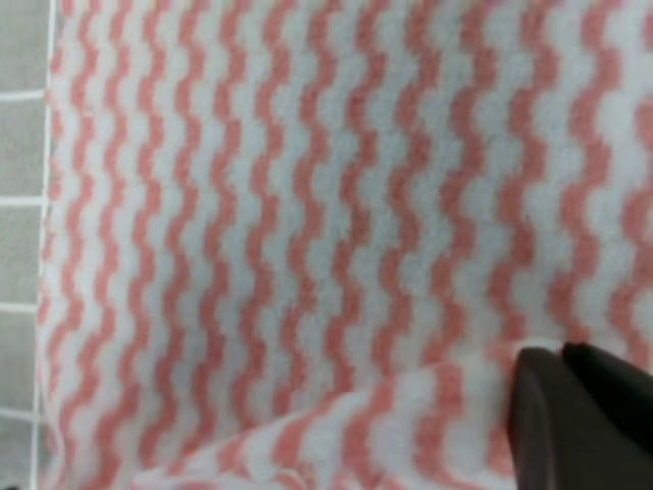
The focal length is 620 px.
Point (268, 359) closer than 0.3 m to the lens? Yes
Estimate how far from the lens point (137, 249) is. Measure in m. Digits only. 0.203
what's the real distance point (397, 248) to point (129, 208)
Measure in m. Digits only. 0.092
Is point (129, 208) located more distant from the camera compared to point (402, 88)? Yes
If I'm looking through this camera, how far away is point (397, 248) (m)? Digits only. 0.169
